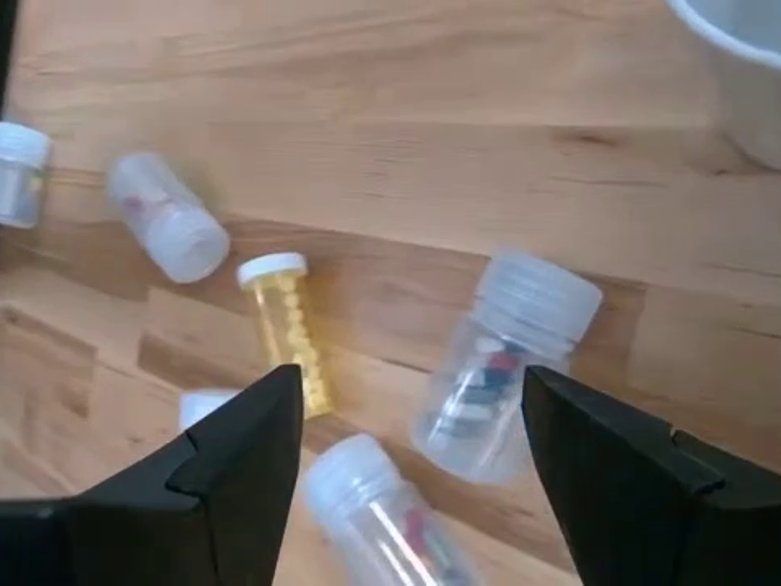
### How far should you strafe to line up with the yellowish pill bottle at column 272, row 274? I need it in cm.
Left: 4.7 cm

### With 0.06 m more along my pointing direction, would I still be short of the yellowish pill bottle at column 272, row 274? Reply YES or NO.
YES

